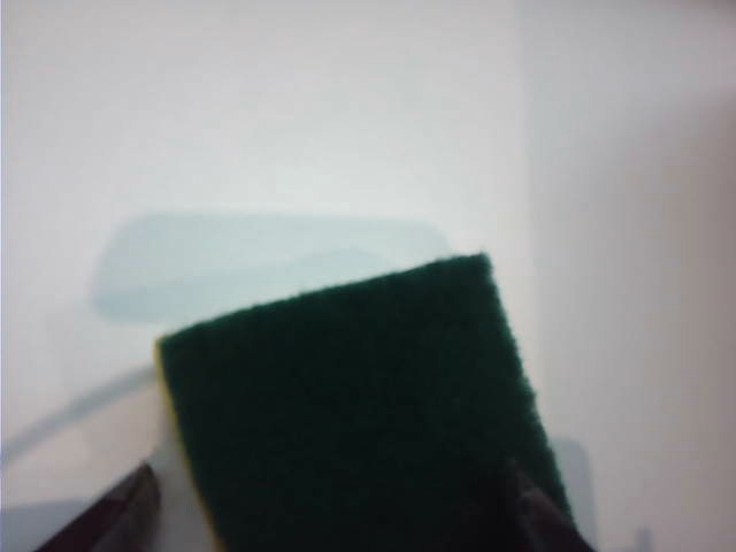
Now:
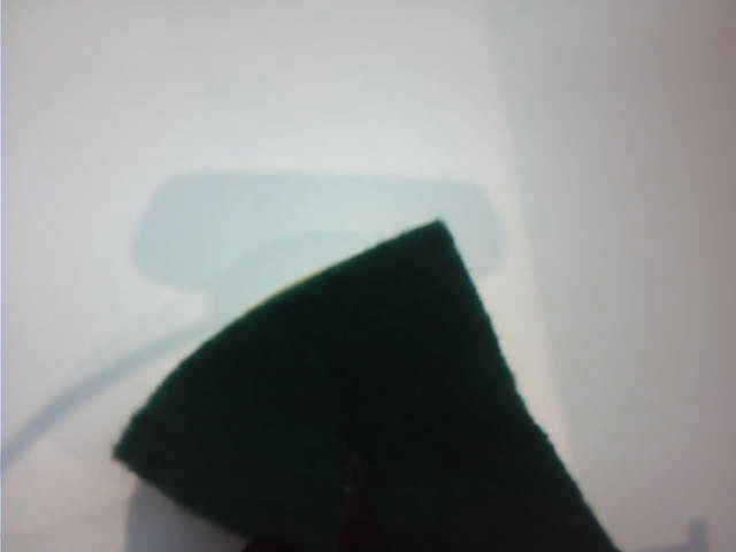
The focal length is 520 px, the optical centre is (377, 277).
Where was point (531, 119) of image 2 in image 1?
[542, 251]
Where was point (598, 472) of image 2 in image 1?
out of view
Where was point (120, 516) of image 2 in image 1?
out of view
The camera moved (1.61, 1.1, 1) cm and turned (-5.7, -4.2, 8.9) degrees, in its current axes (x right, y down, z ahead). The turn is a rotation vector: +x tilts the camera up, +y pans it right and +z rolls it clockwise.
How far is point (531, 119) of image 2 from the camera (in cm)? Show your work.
Match in image 1: (542, 251)
Lens distortion: small
With the camera's turn undone = (542, 251) rotated by (5.7, 4.2, -8.9) degrees = (577, 168)
Parallax in y = 168 - 119 = 49 px
Pixels from centre = 168 - 277 = -109 px
Depth = (focal length * move down - pixels from centre * move ahead) / parallax = (520 * 1.1 - (-109) * 1) / 49 = (572 - (-109)) / 49 = 681 / 49 = 13.9 cm
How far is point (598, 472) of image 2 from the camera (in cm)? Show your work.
Match in image 1: out of view, so can't triangulate
Estimated depth ~ 12.3 cm
